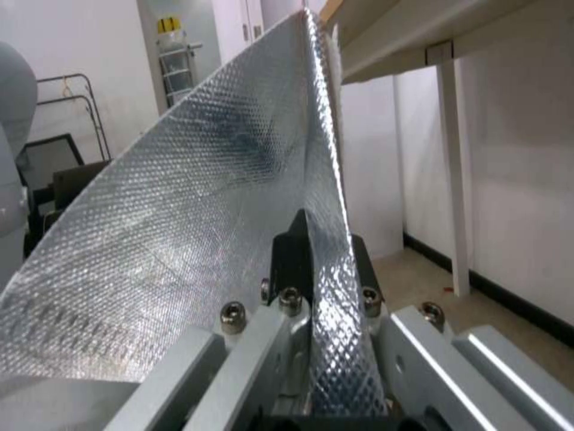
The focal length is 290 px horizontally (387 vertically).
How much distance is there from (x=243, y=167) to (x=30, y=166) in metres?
2.47

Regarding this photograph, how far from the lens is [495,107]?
920 millimetres

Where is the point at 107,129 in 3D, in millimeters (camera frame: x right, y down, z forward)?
(-1841, -673, 2908)

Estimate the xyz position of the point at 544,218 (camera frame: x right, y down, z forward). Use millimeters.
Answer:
(737, 2, 833)

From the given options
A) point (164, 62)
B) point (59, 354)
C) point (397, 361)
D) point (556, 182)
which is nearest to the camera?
point (397, 361)

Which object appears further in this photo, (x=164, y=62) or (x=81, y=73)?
(x=164, y=62)

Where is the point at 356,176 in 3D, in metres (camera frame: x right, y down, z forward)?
(0.337, -0.152, 1.451)

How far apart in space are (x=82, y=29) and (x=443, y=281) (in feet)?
11.20

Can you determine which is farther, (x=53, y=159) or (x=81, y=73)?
(x=81, y=73)

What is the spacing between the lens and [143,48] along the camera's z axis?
9.591 feet

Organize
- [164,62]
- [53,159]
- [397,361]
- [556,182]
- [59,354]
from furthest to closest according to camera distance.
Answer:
[164,62]
[53,159]
[556,182]
[59,354]
[397,361]

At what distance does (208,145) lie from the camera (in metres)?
0.15

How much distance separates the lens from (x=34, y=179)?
1.94 metres

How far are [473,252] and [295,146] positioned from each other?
3.925 ft

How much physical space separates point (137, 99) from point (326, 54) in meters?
3.36

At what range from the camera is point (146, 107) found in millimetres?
2997

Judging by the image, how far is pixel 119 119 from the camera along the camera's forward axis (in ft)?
9.62

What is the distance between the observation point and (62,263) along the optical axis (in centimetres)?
13.7

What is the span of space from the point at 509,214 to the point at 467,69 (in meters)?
0.39

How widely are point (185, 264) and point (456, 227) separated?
44.10 inches

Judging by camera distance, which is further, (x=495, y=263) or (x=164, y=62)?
(x=164, y=62)

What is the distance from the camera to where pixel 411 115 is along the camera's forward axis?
1.34 meters

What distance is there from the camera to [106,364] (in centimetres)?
14.5
